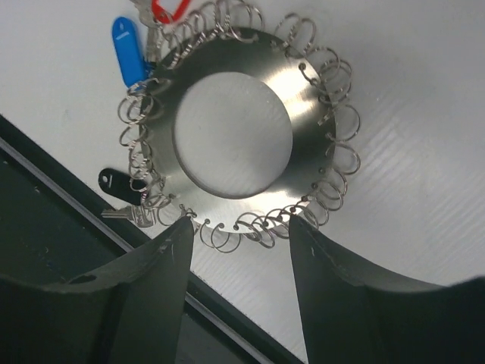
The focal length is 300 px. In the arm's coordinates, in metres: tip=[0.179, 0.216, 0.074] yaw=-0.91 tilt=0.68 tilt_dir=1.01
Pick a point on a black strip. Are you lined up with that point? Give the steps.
Black strip: at (238, 321)
Spot straight below the gripper: (265, 189)
Gap right in the image: about -0.023 m
Gap up in the image: about -0.118 m
Image right, in the arm's axes = (cos(yaw), sin(yaw)) = (cos(-0.91), sin(-0.91)) = (0.614, -0.790)
Image up, in the arm's axes = (-sin(yaw), cos(yaw)) = (0.790, 0.614)
Move = gap right * image right + gap up * image up = -0.023 * (0.614, -0.790) + (-0.118) * (0.790, 0.614) = (-0.107, -0.054) m
Target = tip + move = (0.179, 0.216) + (-0.107, -0.054) = (0.072, 0.162) m
Length of the move = sqrt((-0.107)^2 + (-0.054)^2) = 0.120 m
Lined up (within 0.02 m)? 0.120 >= 0.02, so no
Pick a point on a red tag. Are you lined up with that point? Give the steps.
Red tag: at (162, 15)
Spot straight below the gripper: (265, 189)
Gap right in the image: about -0.069 m
Gap up in the image: about 0.115 m
Image right, in the arm's axes = (cos(yaw), sin(yaw)) = (cos(-0.91), sin(-0.91)) = (0.614, -0.790)
Image up, in the arm's axes = (-sin(yaw), cos(yaw)) = (0.790, 0.614)
Move = gap right * image right + gap up * image up = -0.069 * (0.614, -0.790) + 0.115 * (0.790, 0.614) = (0.048, 0.125) m
Target = tip + move = (0.179, 0.216) + (0.048, 0.125) = (0.227, 0.341) m
Length of the move = sqrt(0.048^2 + 0.125^2) = 0.134 m
Lined up (within 0.02 m)? 0.134 >= 0.02, so no
